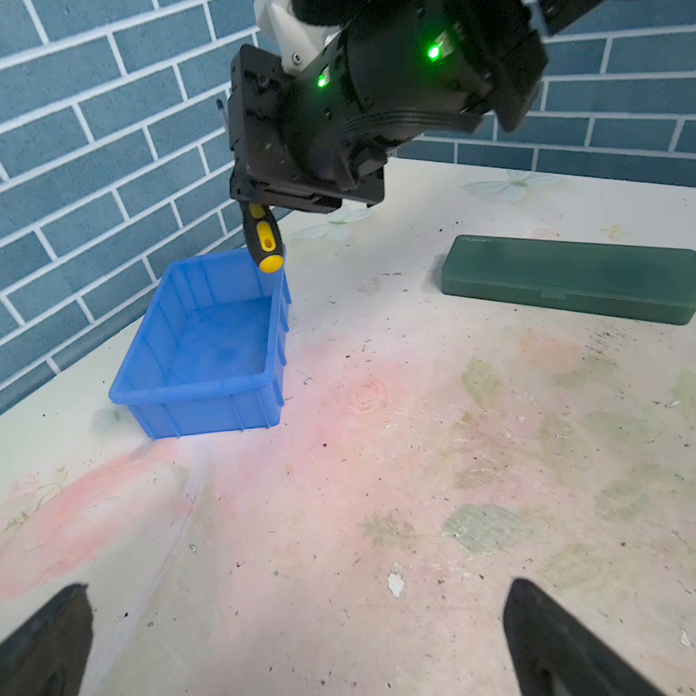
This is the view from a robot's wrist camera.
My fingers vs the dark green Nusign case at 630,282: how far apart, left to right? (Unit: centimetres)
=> Seen from the wrist camera, the dark green Nusign case at 630,282 is offset from the fingertips by 27.8 centimetres right.
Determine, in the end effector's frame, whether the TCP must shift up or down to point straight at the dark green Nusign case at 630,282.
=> To aim directly at the dark green Nusign case at 630,282, the end effector must shift, in its own frame, down.
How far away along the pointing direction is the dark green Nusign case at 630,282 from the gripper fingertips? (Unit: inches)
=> Only counting the approach direction, the dark green Nusign case at 630,282 is forward of the fingertip plane by 10.6 inches.
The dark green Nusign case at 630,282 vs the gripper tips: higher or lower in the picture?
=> In the picture, the dark green Nusign case at 630,282 appears higher than the gripper tips.
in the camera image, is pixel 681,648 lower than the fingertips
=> Yes.
